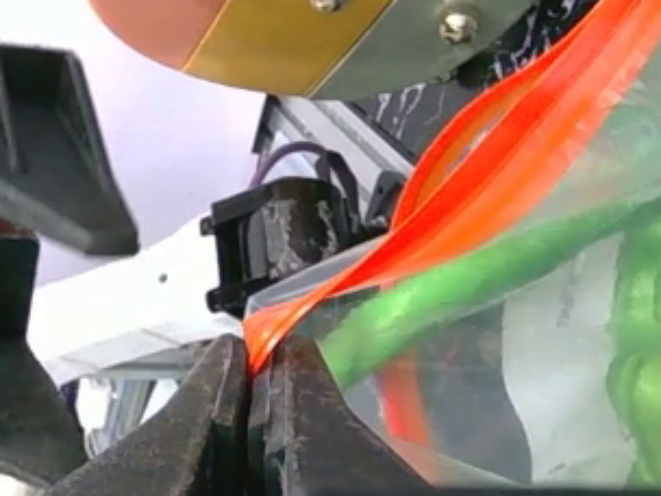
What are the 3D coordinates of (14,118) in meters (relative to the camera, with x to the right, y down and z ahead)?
(-0.087, -0.036, 0.257)

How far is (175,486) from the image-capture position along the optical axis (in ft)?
0.272

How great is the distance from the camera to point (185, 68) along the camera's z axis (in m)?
0.523

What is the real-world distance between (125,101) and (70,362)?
11.54 inches

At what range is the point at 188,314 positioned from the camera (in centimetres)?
52.9

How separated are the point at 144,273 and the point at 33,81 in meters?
0.286

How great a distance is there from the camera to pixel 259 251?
1.692 ft

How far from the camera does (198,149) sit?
847 mm

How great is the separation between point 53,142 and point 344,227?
289 mm

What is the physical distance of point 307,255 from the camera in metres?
0.507

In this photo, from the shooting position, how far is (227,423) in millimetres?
105

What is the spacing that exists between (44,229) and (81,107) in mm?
54

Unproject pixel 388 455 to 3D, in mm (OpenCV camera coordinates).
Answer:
(5, 20, 91)

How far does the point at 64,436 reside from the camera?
27.4 cm

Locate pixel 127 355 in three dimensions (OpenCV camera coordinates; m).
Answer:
(-0.126, 0.066, 0.579)

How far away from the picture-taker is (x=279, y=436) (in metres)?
0.098
